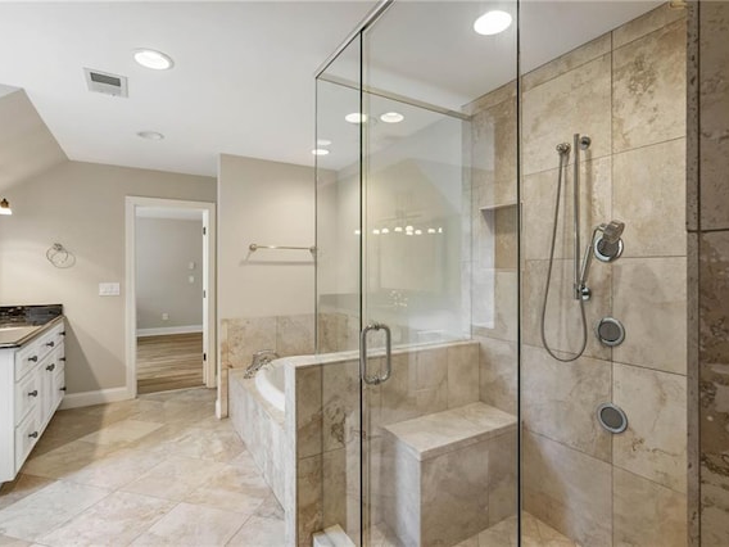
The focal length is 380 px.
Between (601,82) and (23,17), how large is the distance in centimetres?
252

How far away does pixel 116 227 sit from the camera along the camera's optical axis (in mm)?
3825

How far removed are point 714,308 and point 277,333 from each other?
3470 millimetres

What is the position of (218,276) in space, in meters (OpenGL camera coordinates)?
(-1.30, -0.03, -3.41)

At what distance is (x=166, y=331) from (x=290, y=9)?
7.03m

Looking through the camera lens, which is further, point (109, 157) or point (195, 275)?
point (195, 275)

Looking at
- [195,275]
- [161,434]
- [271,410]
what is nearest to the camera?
[271,410]

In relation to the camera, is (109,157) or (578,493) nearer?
(578,493)

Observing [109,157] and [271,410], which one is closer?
[271,410]

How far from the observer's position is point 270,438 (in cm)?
235

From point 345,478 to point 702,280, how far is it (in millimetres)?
1778

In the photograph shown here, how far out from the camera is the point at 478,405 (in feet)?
7.09

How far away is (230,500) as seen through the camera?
87.5 inches

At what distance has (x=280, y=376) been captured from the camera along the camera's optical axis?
3.03 metres

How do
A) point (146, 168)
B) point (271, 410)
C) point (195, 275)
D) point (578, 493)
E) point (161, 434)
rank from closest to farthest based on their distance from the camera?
1. point (578, 493)
2. point (271, 410)
3. point (161, 434)
4. point (146, 168)
5. point (195, 275)

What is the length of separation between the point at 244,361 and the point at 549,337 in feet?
8.50

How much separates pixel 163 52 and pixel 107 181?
8.17 feet

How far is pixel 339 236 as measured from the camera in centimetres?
230

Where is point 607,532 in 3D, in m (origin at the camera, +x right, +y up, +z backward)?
(1.09, -1.16, -1.70)

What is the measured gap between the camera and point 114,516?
2.06 meters

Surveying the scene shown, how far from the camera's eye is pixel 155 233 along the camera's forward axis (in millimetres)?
7232

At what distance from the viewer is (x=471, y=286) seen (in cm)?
219

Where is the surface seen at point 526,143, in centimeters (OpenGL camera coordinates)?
(87, 70, -203)
